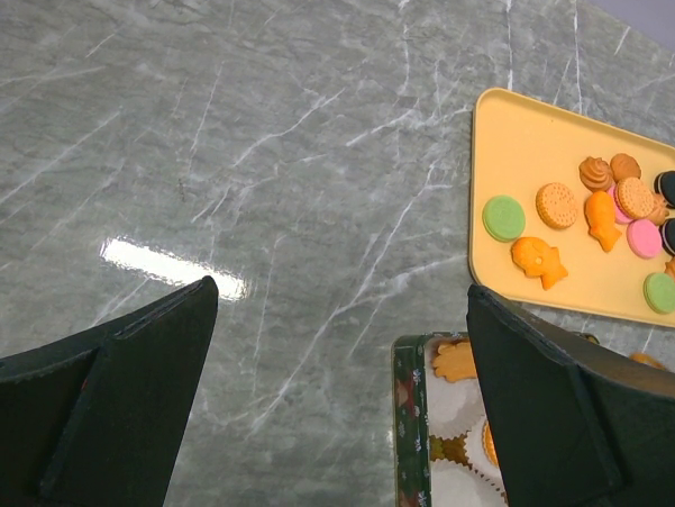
As seen in the picture, which way should the gripper move horizontally to close the gap between itself and the yellow tray at x=530, y=144? right
right or left: gripper position relative to the orange cookie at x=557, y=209 in the photo? left
